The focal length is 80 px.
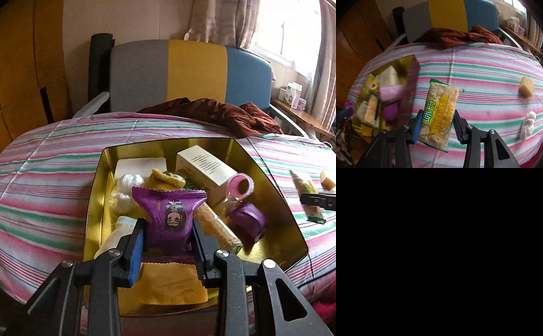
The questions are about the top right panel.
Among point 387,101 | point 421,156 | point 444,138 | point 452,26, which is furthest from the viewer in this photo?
point 452,26

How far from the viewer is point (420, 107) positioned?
0.190 m

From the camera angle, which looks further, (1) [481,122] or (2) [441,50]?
(2) [441,50]

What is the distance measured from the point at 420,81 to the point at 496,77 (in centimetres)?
23.8

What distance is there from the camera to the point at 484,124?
0.461 feet

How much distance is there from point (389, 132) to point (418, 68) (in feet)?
0.729

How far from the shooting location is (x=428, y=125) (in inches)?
3.96

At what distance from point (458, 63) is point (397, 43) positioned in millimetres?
833

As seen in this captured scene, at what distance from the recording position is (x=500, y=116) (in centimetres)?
13.8

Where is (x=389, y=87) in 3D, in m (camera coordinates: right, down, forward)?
(-0.115, -0.006, 0.166)

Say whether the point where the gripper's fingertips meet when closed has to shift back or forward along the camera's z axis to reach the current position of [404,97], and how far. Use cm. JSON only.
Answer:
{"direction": "forward", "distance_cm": 2.9}

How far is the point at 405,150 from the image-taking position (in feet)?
0.148

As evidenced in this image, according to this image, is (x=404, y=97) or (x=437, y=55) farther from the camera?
(x=437, y=55)

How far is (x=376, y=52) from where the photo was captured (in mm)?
839

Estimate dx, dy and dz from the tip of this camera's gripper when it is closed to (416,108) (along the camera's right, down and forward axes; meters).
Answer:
(-0.053, 0.010, 0.060)

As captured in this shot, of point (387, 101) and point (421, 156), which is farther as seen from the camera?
point (387, 101)

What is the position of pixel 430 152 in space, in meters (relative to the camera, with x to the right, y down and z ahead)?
(-0.015, 0.131, 0.129)

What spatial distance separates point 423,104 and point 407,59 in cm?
16.9

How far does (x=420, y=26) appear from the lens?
2.261 feet

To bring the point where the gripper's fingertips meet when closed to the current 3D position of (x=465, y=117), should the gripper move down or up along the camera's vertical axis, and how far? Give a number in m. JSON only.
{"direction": "down", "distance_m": 0.023}

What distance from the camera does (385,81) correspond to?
196mm

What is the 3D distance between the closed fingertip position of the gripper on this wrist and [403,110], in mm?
75

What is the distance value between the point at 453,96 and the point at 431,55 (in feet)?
0.803

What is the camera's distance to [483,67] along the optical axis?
0.727 feet

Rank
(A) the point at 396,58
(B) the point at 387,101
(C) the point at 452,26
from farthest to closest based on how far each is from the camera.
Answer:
(C) the point at 452,26 > (A) the point at 396,58 > (B) the point at 387,101

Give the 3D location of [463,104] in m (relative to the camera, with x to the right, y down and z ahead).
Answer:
(0.060, 0.034, 0.175)

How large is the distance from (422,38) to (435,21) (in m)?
0.508
